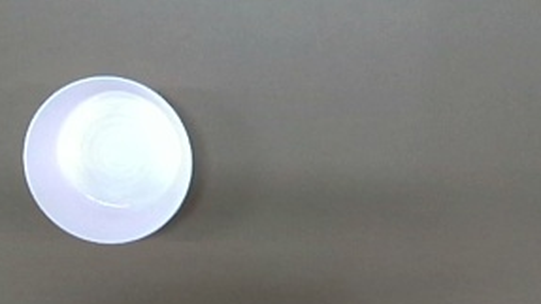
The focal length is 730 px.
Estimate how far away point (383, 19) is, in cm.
53.2
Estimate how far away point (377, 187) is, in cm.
56.0
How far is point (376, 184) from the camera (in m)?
0.559
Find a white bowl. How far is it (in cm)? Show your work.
Location: (104, 142)
Opposite edges: (23, 159), (191, 159)
Span in the image = 191 - 23 = 168 px
Real span ≈ 12.3 cm
Distance from the camera = focal length · real span / span in the image = 730 · 12.3 / 168 = 53.4 cm
